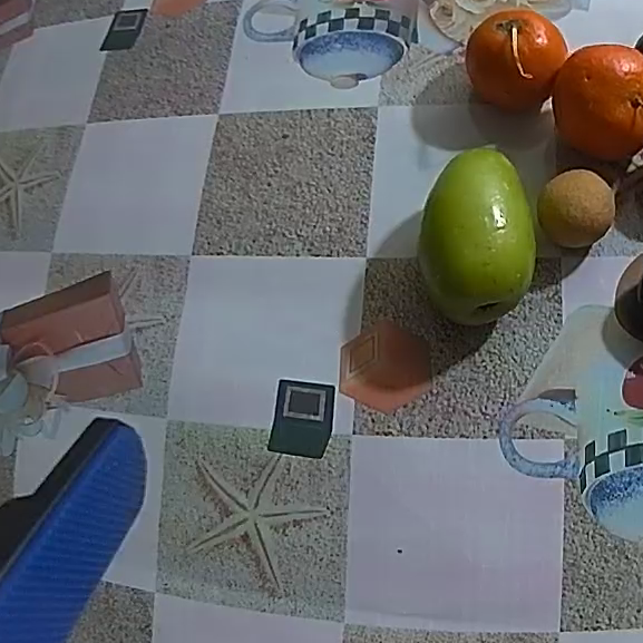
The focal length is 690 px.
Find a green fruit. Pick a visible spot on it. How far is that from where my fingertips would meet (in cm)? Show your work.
Where the fingertips would meet: pixel (420, 402), depth ≈ 13.1 cm
Green fruit: pixel (475, 246), depth ≈ 19.9 cm
Ahead = object depth − fingertip depth = 19.9 − 13.1 = 6.8 cm
Right of the fingertips ≈ 1.6 cm
Down from the fingertips ≈ -2.8 cm
Total distance = √(ahead² + right² + down²) = √(6.8² + 1.6² + (-2.8)²) = 7.5 cm
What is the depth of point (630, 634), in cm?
17.7
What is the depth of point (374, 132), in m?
0.26
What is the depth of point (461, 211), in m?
0.20
